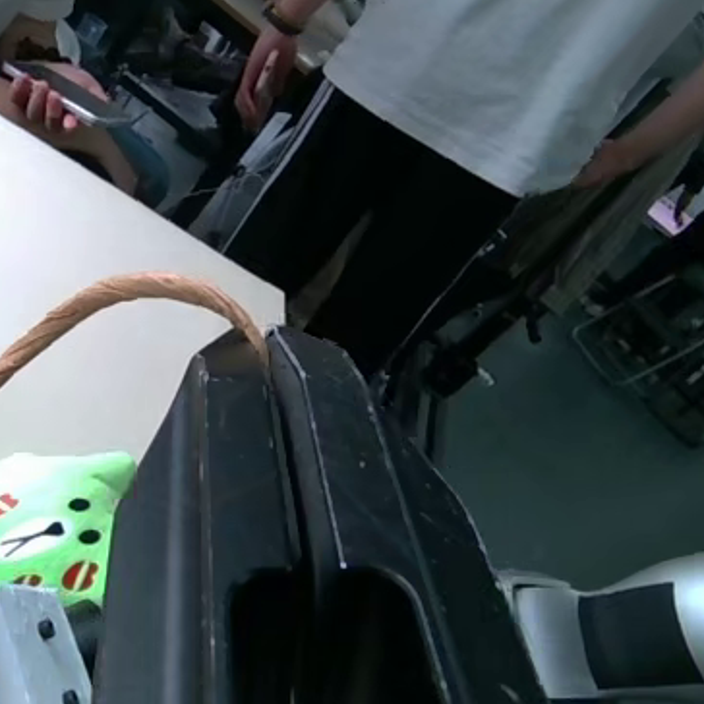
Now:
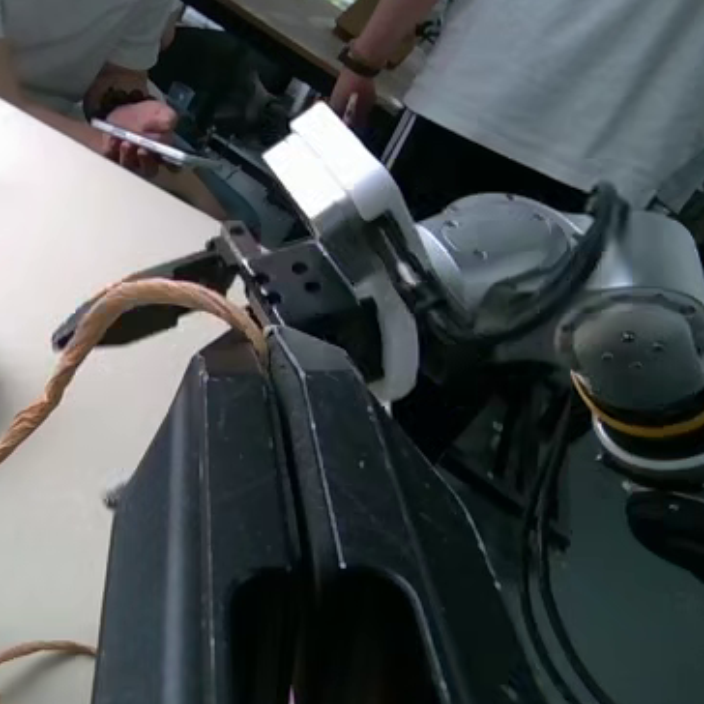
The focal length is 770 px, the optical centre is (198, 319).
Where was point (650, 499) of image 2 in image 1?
moved
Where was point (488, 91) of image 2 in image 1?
[397, 71]
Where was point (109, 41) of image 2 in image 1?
out of view
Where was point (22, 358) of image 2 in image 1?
out of view
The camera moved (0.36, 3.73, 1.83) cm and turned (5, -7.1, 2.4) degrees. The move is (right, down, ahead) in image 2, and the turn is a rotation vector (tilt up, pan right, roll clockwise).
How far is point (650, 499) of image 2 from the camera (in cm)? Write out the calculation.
Same point in image 1: it moved, so can't triangulate
Estimated depth ≈ 34.9 cm
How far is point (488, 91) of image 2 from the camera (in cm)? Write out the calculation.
Same point in image 1: (397, 71)
Lens distortion: small
With the camera's turn undone = (397, 71) rotated by (-5, 7.1, -2.4) degrees = (487, 125)
Shift in y = 125 - 91 = 34 px
Pixels from centre = 125 - 319 = -194 px
Depth = (focal length × move down - pixels from centre × move ahead) / shift = (770 × 3.73 - (-194) × 1.83) / 34 = (2872.1 - (-355.02)) / 34 = 3227.12 / 34 = 94.9 cm
